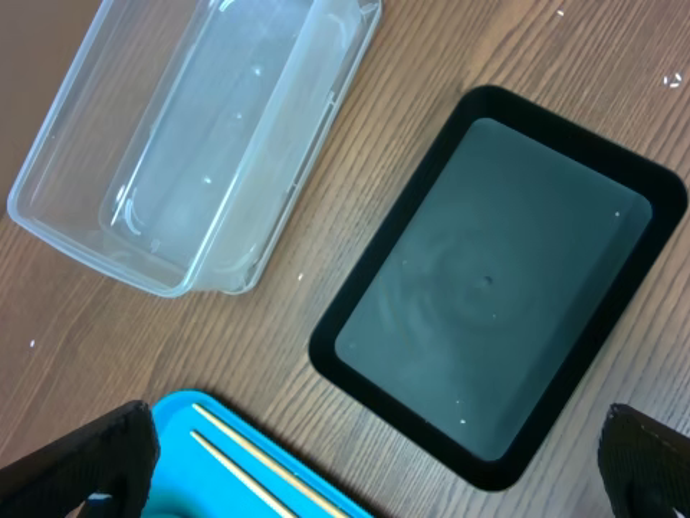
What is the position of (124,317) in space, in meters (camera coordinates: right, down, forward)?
(-0.216, 0.057, 0.472)

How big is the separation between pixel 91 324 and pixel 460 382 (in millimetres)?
365

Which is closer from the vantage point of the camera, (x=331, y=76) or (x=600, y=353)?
(x=600, y=353)

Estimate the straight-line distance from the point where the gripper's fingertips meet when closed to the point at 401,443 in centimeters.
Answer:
31.5

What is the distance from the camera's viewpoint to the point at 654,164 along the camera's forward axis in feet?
1.062

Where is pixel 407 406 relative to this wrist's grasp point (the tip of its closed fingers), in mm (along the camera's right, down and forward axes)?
(47, 88, 291)

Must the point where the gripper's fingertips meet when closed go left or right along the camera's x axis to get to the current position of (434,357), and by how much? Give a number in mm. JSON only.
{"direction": "right", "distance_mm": 69}

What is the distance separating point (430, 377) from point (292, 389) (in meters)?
0.122

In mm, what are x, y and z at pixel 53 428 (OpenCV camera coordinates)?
(-286, 167, 476)

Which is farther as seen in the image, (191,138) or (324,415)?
(191,138)

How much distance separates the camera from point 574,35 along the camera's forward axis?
0.389 m

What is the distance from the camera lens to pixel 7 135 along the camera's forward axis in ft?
1.634

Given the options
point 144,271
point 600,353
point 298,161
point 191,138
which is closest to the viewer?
point 600,353

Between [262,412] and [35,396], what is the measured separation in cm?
24.7

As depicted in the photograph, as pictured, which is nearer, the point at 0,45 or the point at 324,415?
the point at 324,415

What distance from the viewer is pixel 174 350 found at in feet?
1.483

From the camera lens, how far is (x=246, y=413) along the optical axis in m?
0.424

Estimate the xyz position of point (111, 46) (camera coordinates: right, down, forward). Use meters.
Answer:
(-0.201, -0.183, 0.413)

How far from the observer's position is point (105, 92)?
429 mm

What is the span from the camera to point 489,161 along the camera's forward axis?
39.2 cm

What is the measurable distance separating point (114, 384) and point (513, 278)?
387 mm

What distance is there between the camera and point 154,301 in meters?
0.465

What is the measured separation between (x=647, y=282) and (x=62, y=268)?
0.550m

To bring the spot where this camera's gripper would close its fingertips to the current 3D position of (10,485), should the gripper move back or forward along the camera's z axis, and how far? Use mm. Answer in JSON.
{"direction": "back", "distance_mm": 31}

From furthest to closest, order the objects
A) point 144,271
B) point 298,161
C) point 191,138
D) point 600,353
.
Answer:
1. point 191,138
2. point 298,161
3. point 144,271
4. point 600,353

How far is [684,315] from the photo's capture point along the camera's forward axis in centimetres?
33.8

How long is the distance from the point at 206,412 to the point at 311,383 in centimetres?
10.0
